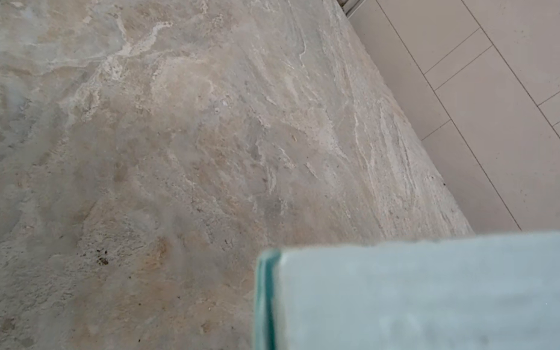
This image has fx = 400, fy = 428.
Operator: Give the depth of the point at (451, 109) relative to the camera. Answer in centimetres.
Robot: about 74.9cm
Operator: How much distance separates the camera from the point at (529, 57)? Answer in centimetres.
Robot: about 65.9cm
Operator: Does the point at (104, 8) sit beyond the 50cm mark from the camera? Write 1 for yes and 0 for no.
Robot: 0
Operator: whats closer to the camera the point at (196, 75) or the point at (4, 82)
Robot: the point at (4, 82)
